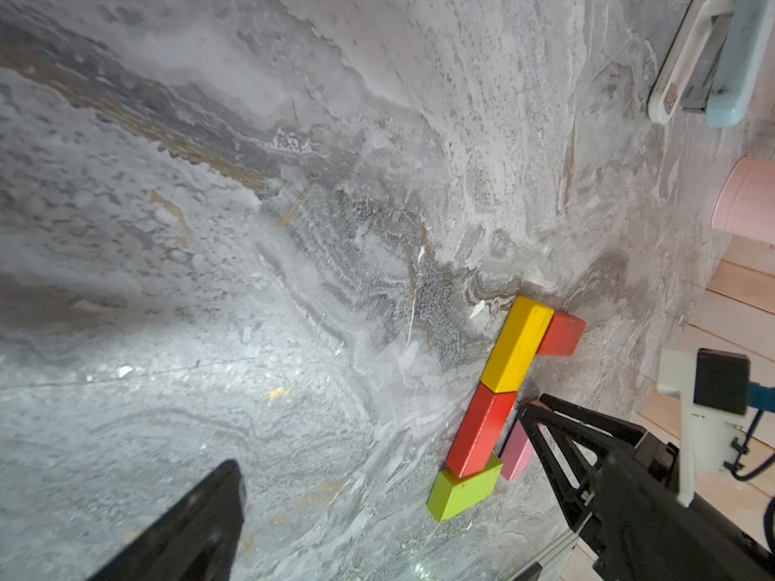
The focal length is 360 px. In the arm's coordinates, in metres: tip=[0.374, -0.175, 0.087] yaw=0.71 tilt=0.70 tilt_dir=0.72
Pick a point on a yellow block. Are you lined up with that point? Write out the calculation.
Yellow block: at (530, 315)
Where the gripper would land if lowered vertically: (309, 339)
Gap right in the picture: about 0.131 m
Gap up in the picture: about -0.038 m (as if seen from straight overhead; perspective puts the point's pixel above the landing spot)
Picture right, in the arm's axes = (cos(yaw), sin(yaw)) = (cos(0.71), sin(0.71)) = (0.758, 0.652)
Picture up, in the arm's axes = (-sin(yaw), cos(yaw)) = (-0.652, 0.758)
Move = gap right * picture right + gap up * picture up = 0.131 * (0.758, 0.652) + (-0.038) * (-0.652, 0.758) = (0.124, 0.057) m
Target = tip + move = (0.374, -0.175) + (0.124, 0.057) = (0.498, -0.118) m
Length of the move = sqrt(0.124^2 + 0.057^2) = 0.136 m
Lined up (within 0.02 m)? 0.136 >= 0.02, so no
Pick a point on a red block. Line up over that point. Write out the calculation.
Red block: at (491, 407)
Where the gripper would land if lowered vertically: (309, 339)
Gap right in the picture: about 0.102 m
Gap up in the picture: about -0.093 m
Picture right, in the arm's axes = (cos(yaw), sin(yaw)) = (cos(0.71), sin(0.71)) = (0.758, 0.652)
Picture up, in the arm's axes = (-sin(yaw), cos(yaw)) = (-0.652, 0.758)
Move = gap right * picture right + gap up * picture up = 0.102 * (0.758, 0.652) + (-0.093) * (-0.652, 0.758) = (0.138, -0.004) m
Target = tip + move = (0.374, -0.175) + (0.138, -0.004) = (0.512, -0.179) m
Length of the move = sqrt(0.138^2 + (-0.004)^2) = 0.138 m
Already lined up (within 0.02 m)? 0.138 >= 0.02, so no
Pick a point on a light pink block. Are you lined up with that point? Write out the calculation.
Light pink block: at (515, 456)
Where the gripper would land if lowered vertically: (309, 339)
Gap right in the picture: about 0.142 m
Gap up in the picture: about -0.169 m
Picture right, in the arm's axes = (cos(yaw), sin(yaw)) = (cos(0.71), sin(0.71)) = (0.758, 0.652)
Picture up, in the arm's axes = (-sin(yaw), cos(yaw)) = (-0.652, 0.758)
Move = gap right * picture right + gap up * picture up = 0.142 * (0.758, 0.652) + (-0.169) * (-0.652, 0.758) = (0.218, -0.036) m
Target = tip + move = (0.374, -0.175) + (0.218, -0.036) = (0.592, -0.211) m
Length of the move = sqrt(0.218^2 + (-0.036)^2) = 0.221 m
Lined up (within 0.02 m)? 0.221 >= 0.02, so no
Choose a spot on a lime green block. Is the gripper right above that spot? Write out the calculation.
Lime green block: at (458, 494)
Where the gripper would land if lowered vertically: (309, 339)
Gap right in the picture: about 0.077 m
Gap up in the picture: about -0.152 m
Picture right, in the arm's axes = (cos(yaw), sin(yaw)) = (cos(0.71), sin(0.71)) = (0.758, 0.652)
Picture up, in the arm's axes = (-sin(yaw), cos(yaw)) = (-0.652, 0.758)
Move = gap right * picture right + gap up * picture up = 0.077 * (0.758, 0.652) + (-0.152) * (-0.652, 0.758) = (0.157, -0.065) m
Target = tip + move = (0.374, -0.175) + (0.157, -0.065) = (0.531, -0.240) m
Length of the move = sqrt(0.157^2 + (-0.065)^2) = 0.170 m
Lined up (within 0.02 m)? 0.170 >= 0.02, so no
